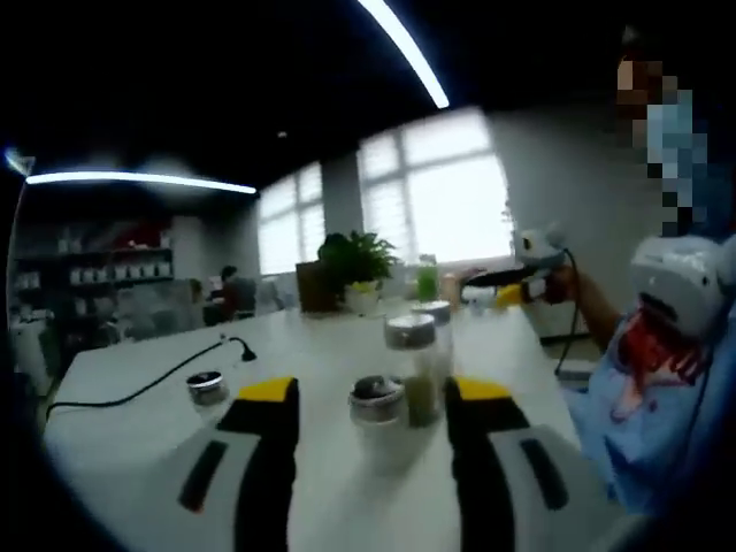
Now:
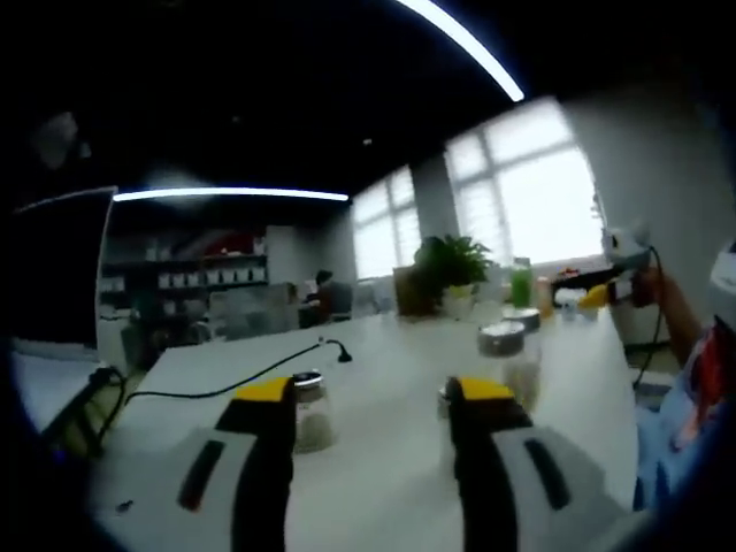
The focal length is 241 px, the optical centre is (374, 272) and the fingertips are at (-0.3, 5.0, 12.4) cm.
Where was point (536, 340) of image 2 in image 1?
[447, 333]
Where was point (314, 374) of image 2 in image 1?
[214, 374]
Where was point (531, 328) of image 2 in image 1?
[441, 321]
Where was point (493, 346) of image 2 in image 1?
[402, 339]
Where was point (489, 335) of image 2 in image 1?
[398, 327]
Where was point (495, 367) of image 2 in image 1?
[405, 359]
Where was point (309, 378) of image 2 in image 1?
[211, 379]
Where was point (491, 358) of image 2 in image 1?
[401, 351]
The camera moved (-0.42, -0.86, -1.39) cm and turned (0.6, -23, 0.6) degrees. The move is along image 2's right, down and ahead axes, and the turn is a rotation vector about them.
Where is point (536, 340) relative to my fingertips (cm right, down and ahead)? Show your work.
In image 1: (447, 333)
Lens distortion: too large to triangulate
Estimated depth ~ 25.8 cm
Right of the camera ~ 21.5 cm
Down from the camera ~ 9.1 cm
Offset = (right, down, depth) - fingertips = (21.5, 9.1, 25.8) - (-0.3, 5.0, 12.4) = (21.8, 4.1, 13.4) cm
Between the fingers? no
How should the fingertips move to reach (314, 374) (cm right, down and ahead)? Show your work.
In image 1: (214, 374)
Lens distortion: too large to triangulate
Estimated depth ~ 25.4 cm
Right of the camera ~ -7.0 cm
Down from the camera ~ 11.7 cm
Offset = (right, down, depth) - fingertips = (-7.0, 11.7, 25.4) - (-0.3, 5.0, 12.4) = (-6.7, 6.7, 13.0) cm
Between the fingers? no
